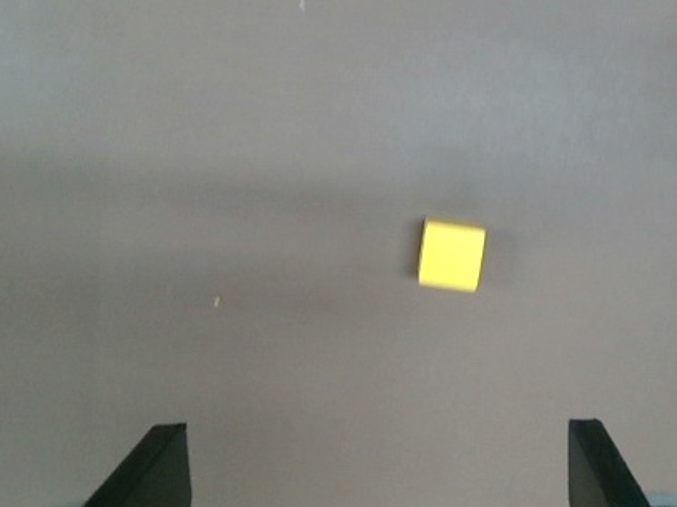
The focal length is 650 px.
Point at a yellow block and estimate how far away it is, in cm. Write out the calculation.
Location: (453, 246)
Endpoints: (447, 287), (456, 223)
Size in pixels = sqrt((456 - 447)**2 + (287 - 223)**2) = 65 px
Actual size ~ 5.4 cm
Distance = focal length * actual size / size in pixels = 650 * 5.4 / 65 = 54.0 cm
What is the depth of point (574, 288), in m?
0.582
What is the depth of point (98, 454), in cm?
59.5
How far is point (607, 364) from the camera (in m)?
0.588
